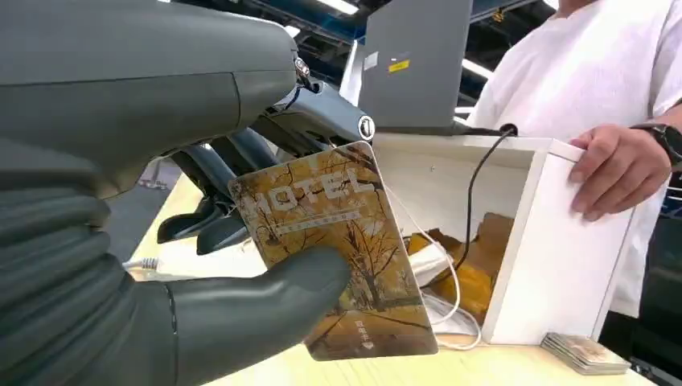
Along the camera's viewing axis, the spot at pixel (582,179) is 42 centimeters out.
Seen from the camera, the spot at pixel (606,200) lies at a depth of 43 centimeters.
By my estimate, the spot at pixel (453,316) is 47 centimeters from the camera.
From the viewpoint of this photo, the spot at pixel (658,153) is 41 centimeters away.
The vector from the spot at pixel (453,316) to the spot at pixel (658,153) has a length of 32 centimeters.
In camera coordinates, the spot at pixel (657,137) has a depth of 44 centimeters.
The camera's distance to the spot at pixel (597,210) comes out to 43 centimeters.
